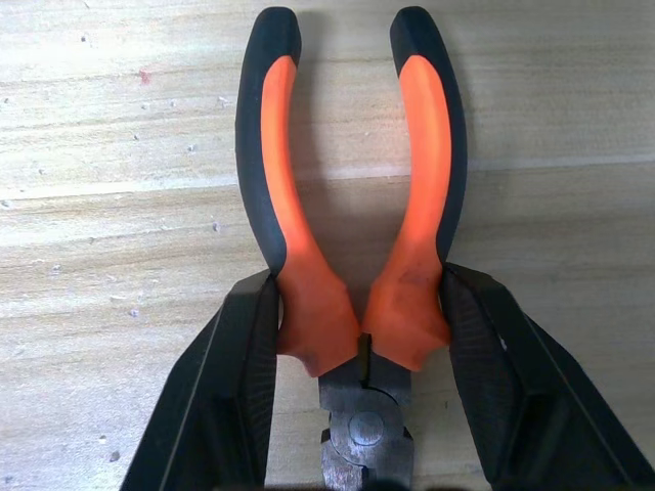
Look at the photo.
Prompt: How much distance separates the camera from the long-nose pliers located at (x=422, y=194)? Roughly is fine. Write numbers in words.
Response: Ninety-six millimetres.

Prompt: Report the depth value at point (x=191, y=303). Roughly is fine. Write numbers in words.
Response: One hundred twelve millimetres.

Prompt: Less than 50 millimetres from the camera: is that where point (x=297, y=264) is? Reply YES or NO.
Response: NO.

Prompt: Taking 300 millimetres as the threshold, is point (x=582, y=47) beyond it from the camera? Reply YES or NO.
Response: NO.

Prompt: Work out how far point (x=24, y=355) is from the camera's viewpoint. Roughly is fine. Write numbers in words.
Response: One hundred ten millimetres.

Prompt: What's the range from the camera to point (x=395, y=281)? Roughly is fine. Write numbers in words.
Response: Ninety-two millimetres.

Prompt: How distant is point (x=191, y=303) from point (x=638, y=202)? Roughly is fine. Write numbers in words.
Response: One hundred thirty-two millimetres.

